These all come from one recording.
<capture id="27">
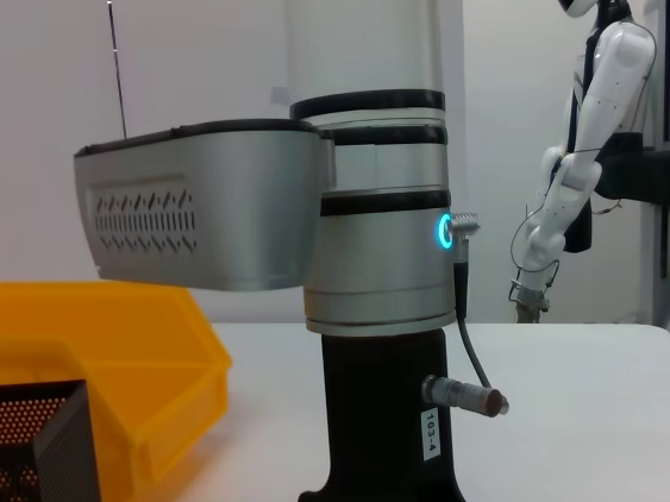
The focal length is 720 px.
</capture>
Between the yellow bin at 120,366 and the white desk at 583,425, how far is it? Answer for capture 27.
342 mm

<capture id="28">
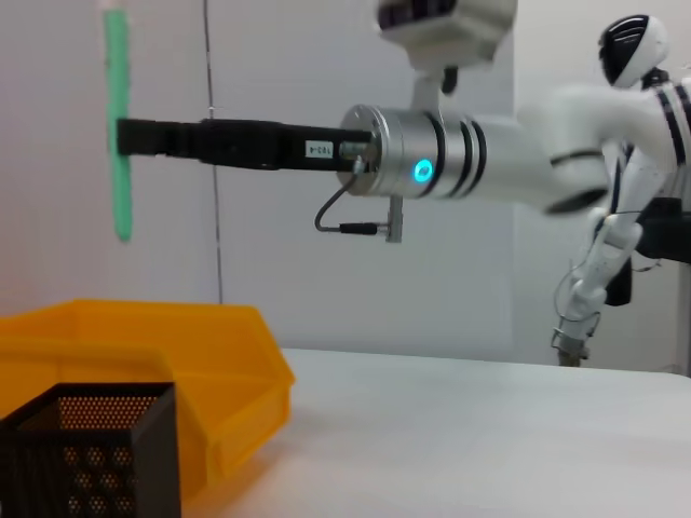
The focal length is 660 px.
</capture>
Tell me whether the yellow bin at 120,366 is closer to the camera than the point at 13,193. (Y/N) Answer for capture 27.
Y

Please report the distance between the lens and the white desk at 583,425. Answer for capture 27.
531 mm

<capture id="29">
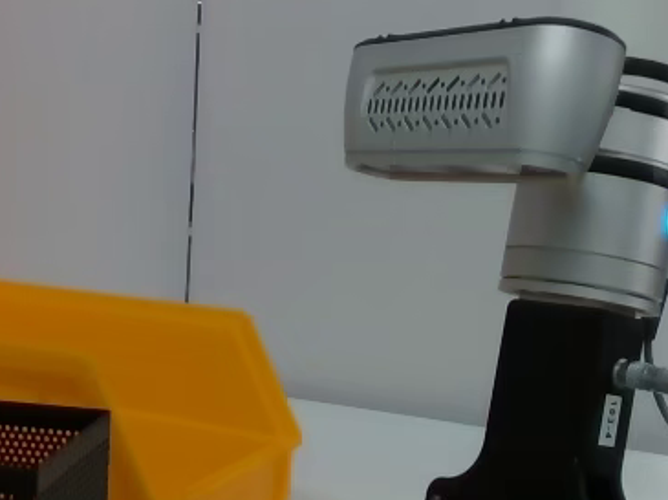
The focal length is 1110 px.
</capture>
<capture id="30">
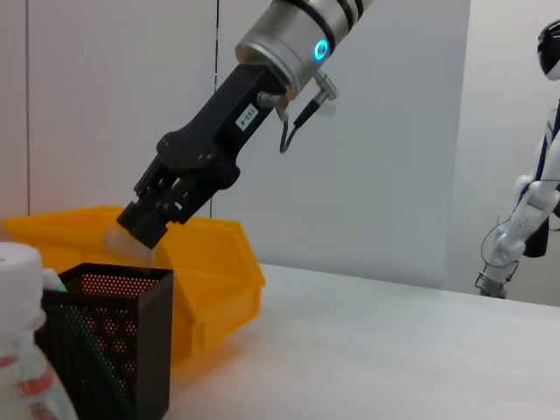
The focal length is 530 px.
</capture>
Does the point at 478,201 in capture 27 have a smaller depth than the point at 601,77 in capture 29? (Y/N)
N

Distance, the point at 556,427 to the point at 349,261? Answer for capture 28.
360 mm

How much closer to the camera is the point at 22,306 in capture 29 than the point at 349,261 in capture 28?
266 mm

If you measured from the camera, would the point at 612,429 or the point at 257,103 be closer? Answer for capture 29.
The point at 612,429

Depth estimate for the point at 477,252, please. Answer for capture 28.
830 mm

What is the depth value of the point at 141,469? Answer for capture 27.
409 mm

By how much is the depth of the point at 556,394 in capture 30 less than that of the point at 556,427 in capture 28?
121 mm

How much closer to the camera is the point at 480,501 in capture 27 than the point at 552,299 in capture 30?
1889 mm

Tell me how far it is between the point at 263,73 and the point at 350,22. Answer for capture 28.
130 mm

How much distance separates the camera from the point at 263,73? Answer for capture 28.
860 mm

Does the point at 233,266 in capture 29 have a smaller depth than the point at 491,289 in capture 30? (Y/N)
Y

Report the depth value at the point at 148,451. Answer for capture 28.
342 mm

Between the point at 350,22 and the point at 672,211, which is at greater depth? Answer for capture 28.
The point at 672,211

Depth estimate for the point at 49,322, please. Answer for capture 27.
548 mm

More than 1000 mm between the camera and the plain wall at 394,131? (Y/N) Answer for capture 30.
N

